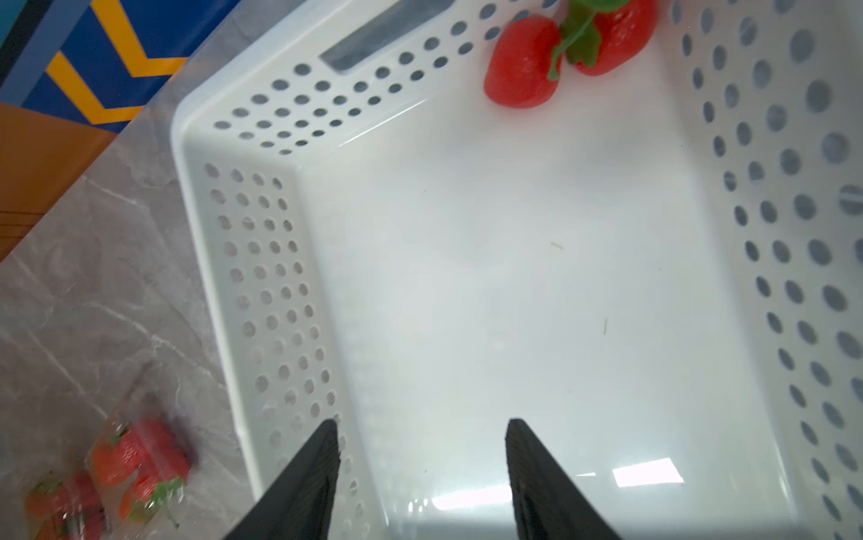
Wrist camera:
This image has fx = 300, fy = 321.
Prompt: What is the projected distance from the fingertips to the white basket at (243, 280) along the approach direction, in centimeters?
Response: 8.9 centimeters.

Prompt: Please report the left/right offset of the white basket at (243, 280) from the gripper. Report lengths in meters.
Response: 0.105 meters left.

